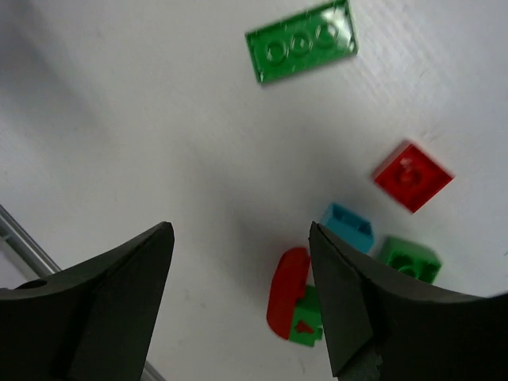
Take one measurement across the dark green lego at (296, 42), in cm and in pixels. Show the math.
Actual span ≈ 6.4 cm
Edges: (251, 57), (352, 25)
Apparent span = sqrt((352 - 251)^2 + (57 - 25)^2) = 106 px
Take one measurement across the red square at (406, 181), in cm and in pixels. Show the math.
Actual span ≈ 3.0 cm
Edges: (392, 196), (429, 158)
Apparent span = sqrt((429 - 392)^2 + (196 - 158)^2) = 53 px
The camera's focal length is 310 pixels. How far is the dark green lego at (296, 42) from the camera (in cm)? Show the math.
Distance from the camera = focal length * actual span / apparent span = 310 * 6.4 / 106 = 18.7 cm
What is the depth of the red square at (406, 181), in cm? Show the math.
Distance from the camera = focal length * actual span / apparent span = 310 * 3.0 / 53 = 17.5 cm
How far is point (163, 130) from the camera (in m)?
0.24
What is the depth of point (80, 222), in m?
0.29
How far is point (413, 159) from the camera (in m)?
0.18
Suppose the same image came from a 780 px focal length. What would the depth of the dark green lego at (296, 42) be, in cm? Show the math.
Distance from the camera = focal length * actual span / apparent span = 780 * 6.4 / 106 = 47.1 cm
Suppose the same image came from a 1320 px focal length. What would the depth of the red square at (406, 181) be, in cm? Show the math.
Distance from the camera = focal length * actual span / apparent span = 1320 * 3.0 / 53 = 74.7 cm
